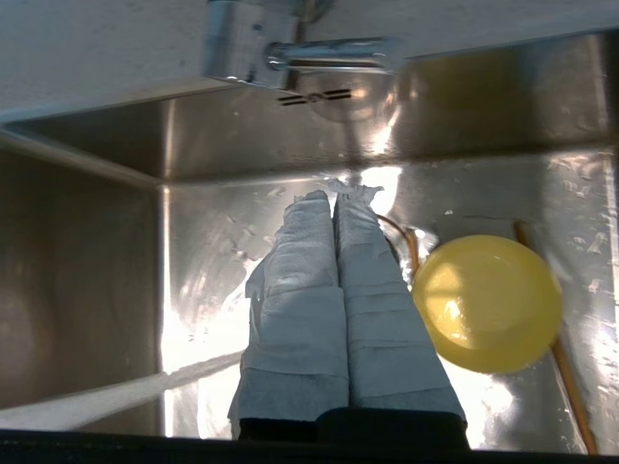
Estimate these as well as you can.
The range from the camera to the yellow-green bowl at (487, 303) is 364 millimeters.
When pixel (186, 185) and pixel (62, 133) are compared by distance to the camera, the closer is pixel (62, 133).
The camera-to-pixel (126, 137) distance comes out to 347 millimeters.
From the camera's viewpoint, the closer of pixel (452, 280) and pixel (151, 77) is pixel (151, 77).
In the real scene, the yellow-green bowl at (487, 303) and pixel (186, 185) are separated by 345 millimeters, point to point.
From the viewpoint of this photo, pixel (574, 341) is 378 millimeters away.
